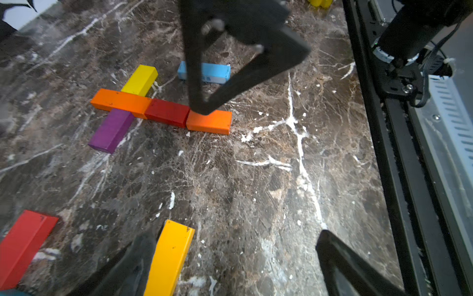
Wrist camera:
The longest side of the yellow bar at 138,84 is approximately 57 mm.
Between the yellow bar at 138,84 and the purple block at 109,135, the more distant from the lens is the yellow bar.
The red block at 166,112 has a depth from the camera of 238 mm.
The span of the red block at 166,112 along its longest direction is 61 mm.
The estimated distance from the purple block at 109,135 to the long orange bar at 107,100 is 61 mm.
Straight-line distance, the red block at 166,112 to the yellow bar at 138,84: 76 mm.
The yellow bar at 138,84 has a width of 35 mm.
